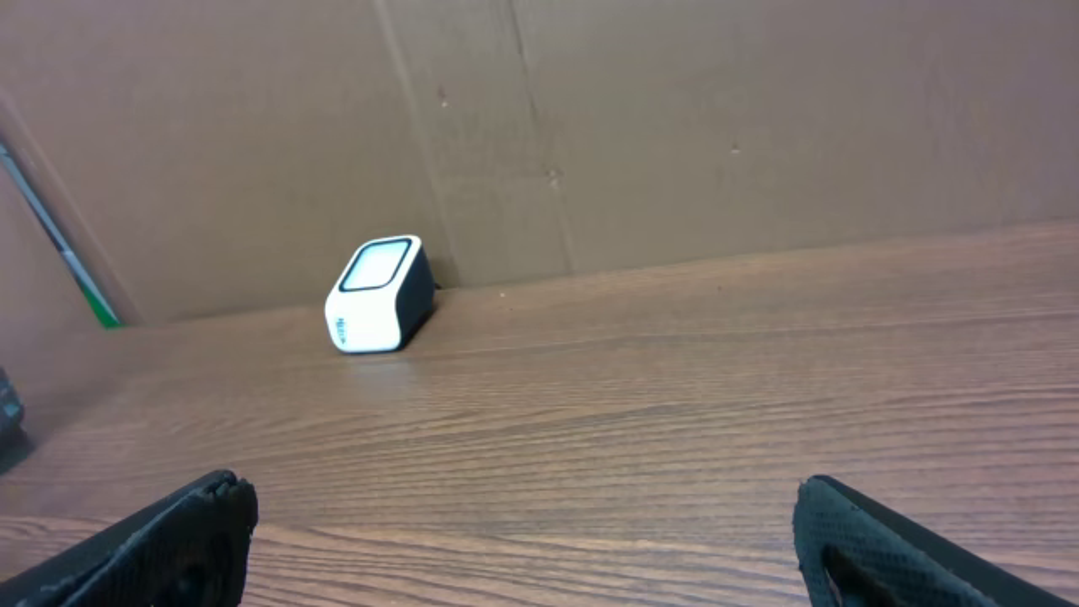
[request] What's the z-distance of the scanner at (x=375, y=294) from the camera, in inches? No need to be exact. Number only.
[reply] 22
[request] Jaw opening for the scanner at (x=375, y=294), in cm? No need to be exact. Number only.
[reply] 12
